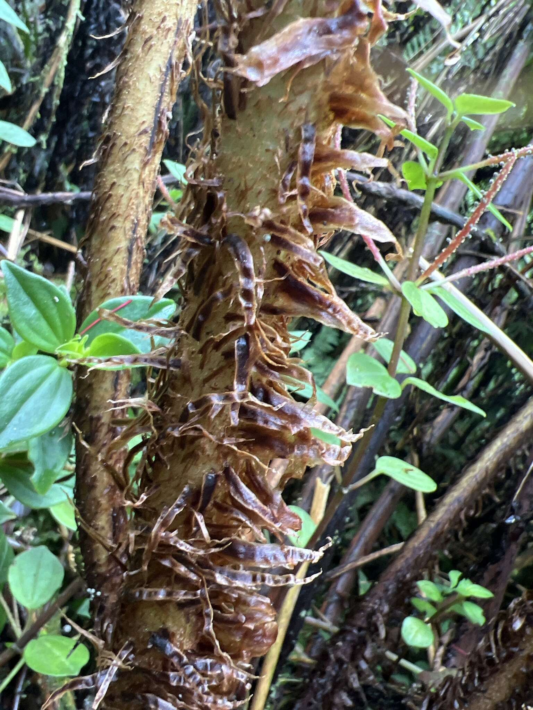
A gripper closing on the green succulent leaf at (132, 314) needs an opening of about 19 mm.
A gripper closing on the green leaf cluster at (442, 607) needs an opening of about 39 mm.
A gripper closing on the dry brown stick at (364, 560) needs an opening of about 4 mm.
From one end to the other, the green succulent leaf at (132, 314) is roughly 32 mm.
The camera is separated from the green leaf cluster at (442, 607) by 382 mm.
